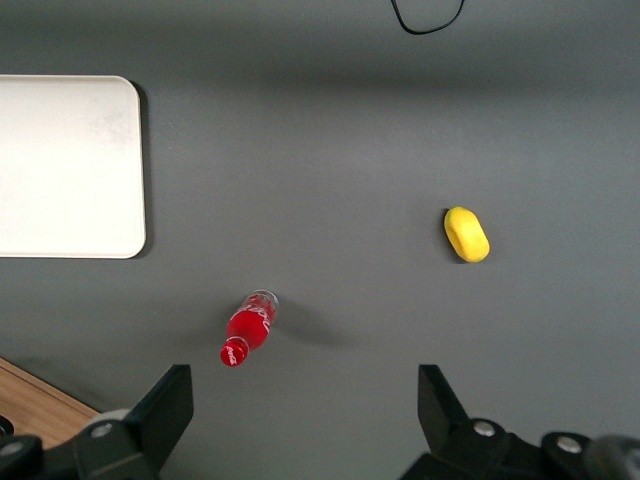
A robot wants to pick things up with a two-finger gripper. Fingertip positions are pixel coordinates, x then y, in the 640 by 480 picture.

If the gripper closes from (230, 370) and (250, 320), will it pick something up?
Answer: Yes

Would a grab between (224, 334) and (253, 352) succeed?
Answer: Yes

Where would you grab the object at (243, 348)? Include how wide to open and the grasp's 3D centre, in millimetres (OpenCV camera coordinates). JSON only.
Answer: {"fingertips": [[219, 334], [256, 354]], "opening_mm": 49, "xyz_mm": [-100, 122, 448]}

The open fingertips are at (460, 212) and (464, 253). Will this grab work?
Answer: No

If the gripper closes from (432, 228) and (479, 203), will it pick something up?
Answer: Yes

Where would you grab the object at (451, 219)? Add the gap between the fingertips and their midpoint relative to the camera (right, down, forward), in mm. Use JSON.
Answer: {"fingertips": [[444, 242], [482, 225]], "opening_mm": 60, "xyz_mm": [204, -9, 566]}

